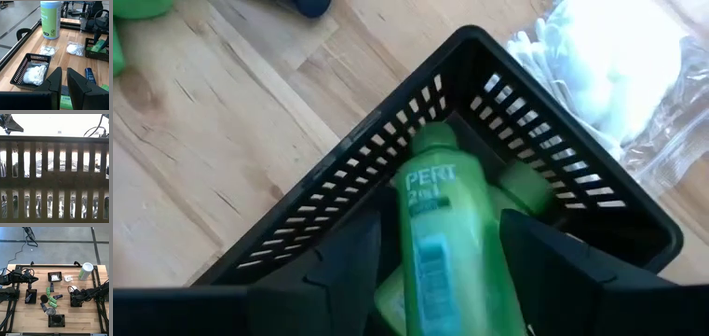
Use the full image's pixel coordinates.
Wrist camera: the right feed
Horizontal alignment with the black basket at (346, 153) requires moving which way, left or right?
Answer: left
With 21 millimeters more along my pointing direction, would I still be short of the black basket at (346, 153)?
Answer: no
